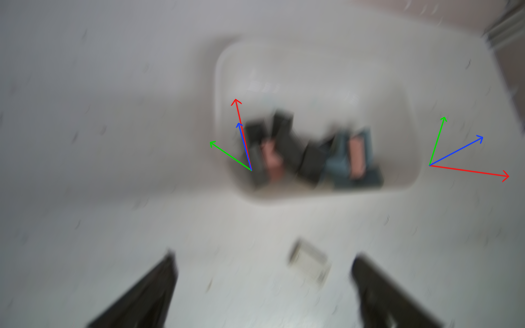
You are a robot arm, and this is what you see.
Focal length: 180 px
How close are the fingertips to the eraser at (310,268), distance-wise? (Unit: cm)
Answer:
14.5
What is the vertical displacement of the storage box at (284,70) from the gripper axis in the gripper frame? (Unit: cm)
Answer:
up by 7.7
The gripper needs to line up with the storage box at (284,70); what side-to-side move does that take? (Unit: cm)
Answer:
right by 3.0
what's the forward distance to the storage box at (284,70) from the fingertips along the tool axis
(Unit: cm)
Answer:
19.8
